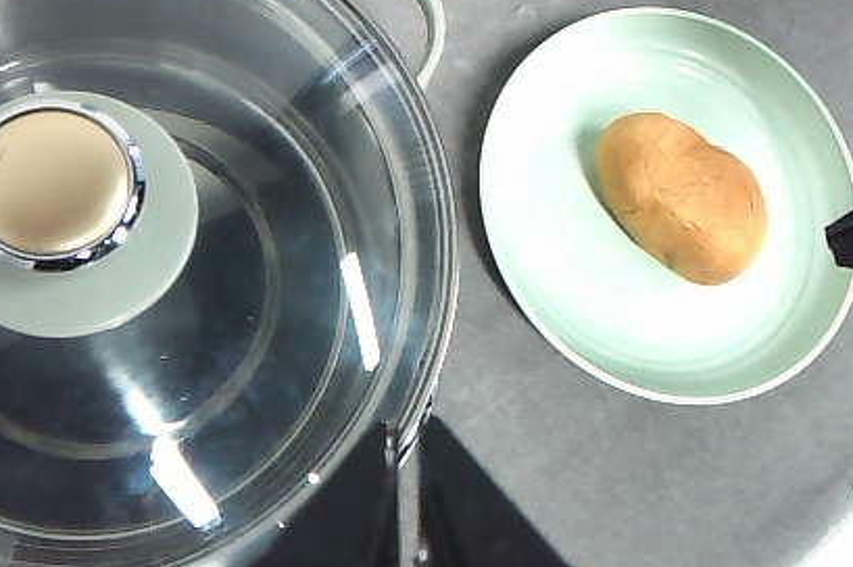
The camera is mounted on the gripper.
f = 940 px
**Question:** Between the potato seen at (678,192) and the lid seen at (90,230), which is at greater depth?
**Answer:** potato

